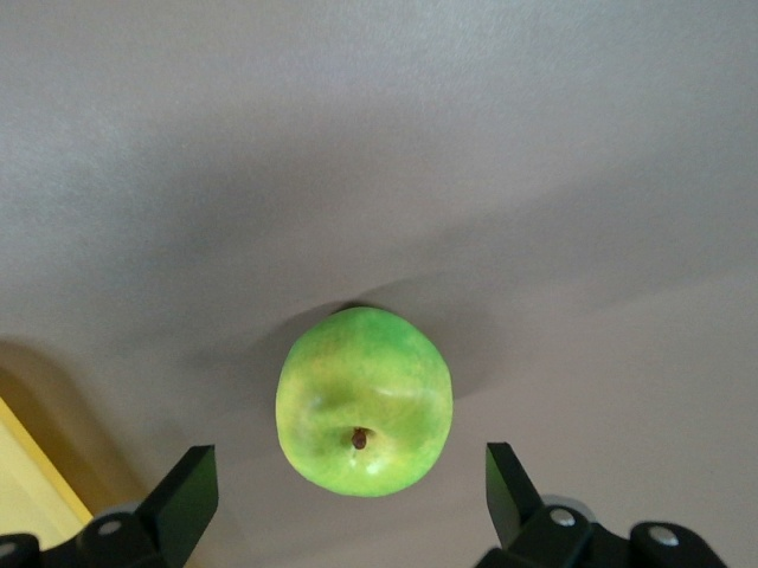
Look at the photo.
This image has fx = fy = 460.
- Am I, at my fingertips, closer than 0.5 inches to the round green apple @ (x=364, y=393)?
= No.
